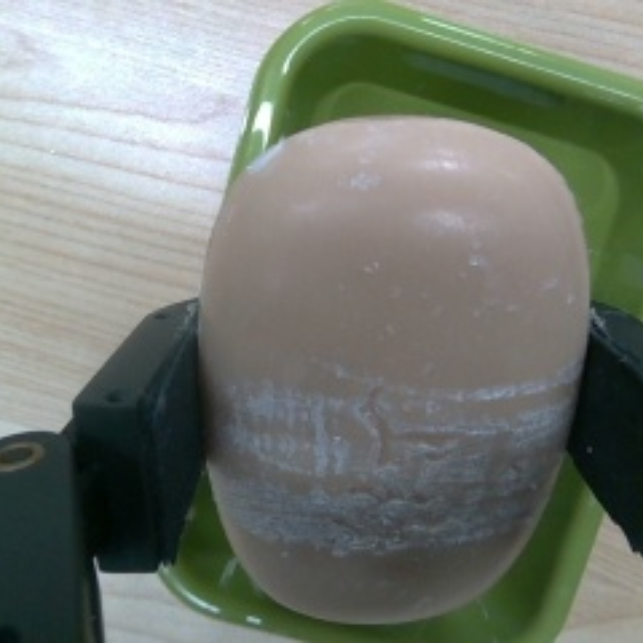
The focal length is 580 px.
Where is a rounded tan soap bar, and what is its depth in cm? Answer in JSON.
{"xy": [395, 285], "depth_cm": 7.0}
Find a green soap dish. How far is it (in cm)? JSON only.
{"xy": [368, 60], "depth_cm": 11.5}
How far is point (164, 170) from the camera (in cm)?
14.3
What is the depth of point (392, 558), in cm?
8.3
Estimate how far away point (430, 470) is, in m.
0.078
